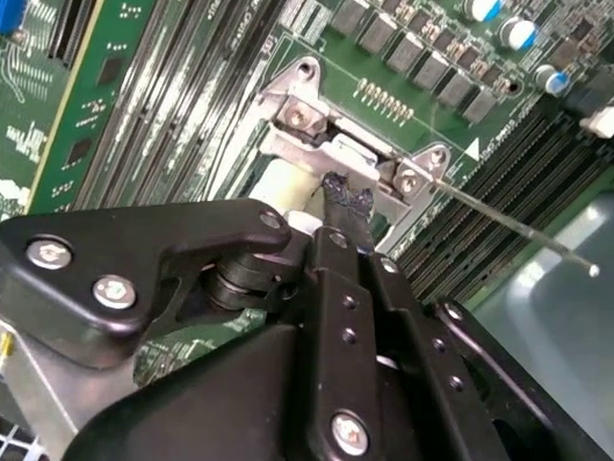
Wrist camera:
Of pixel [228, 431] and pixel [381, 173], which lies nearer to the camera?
pixel [228, 431]

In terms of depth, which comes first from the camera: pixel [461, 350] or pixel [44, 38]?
pixel [461, 350]

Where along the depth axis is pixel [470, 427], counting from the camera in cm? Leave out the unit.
7.4

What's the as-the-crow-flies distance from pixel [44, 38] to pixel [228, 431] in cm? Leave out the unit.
14.2

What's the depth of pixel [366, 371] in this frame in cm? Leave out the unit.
7.6

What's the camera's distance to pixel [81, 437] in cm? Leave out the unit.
5.4

